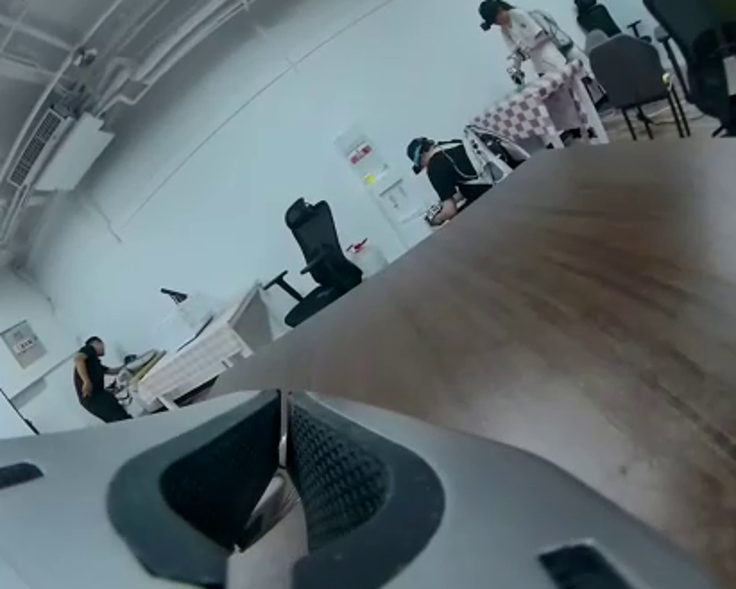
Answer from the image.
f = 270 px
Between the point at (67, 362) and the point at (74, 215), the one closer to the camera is the point at (74, 215).
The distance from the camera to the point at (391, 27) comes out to 6 feet.
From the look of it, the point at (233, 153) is 7 feet from the camera.
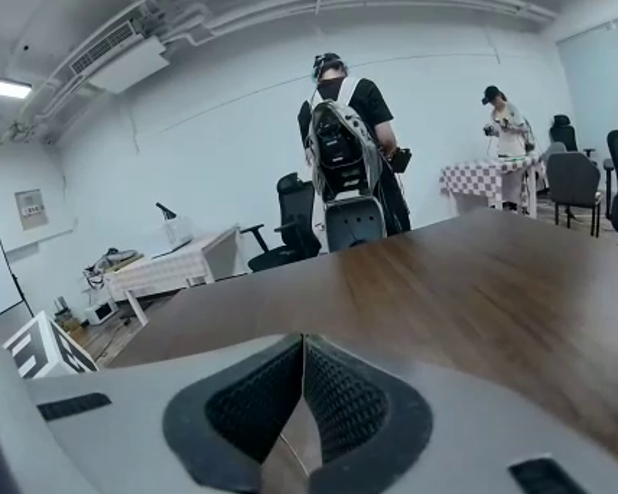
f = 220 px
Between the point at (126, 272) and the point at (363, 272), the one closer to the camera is the point at (363, 272).
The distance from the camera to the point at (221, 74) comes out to 6 feet.
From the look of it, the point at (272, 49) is 6 feet from the camera.
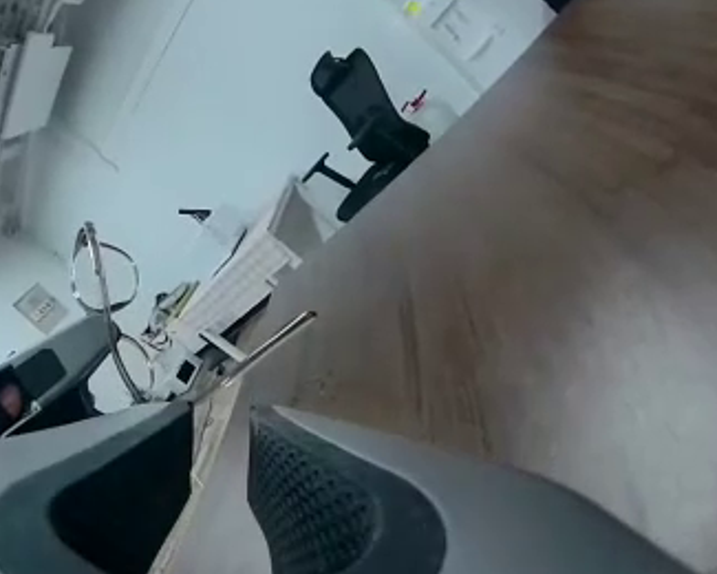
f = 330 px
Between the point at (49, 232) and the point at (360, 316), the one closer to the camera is the point at (360, 316).
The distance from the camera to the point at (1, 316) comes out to 7 feet.
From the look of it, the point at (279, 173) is 8 feet from the camera.
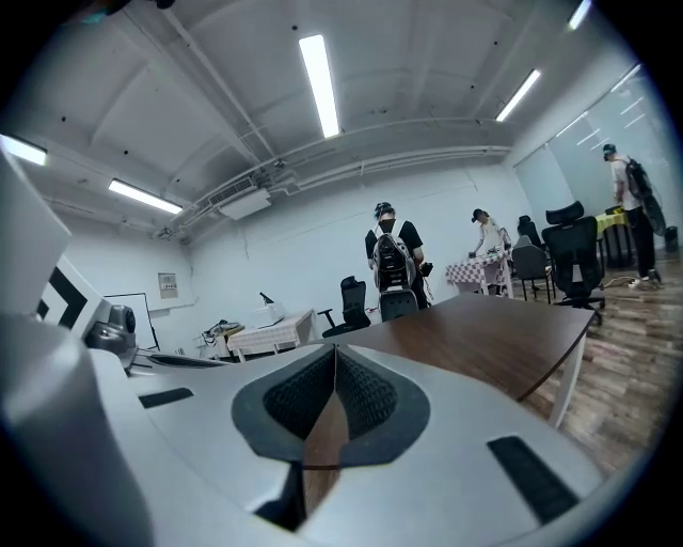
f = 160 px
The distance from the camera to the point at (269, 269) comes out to 10 feet.
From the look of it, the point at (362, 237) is 9 feet from the camera.
